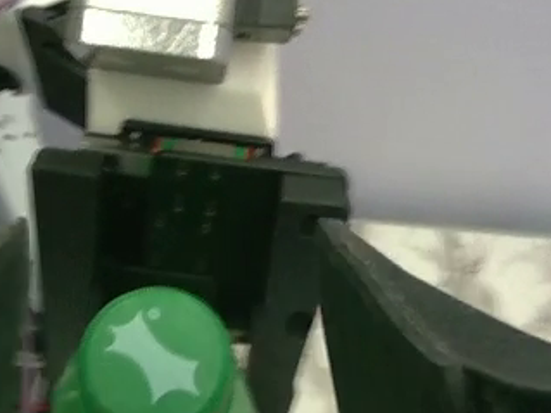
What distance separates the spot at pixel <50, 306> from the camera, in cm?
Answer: 20.5
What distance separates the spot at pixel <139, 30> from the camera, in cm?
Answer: 16.1
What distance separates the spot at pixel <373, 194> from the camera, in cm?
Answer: 92.1
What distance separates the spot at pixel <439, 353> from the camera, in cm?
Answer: 8.0
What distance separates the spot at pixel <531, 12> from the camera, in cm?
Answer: 73.4
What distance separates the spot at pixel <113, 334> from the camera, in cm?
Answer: 13.3
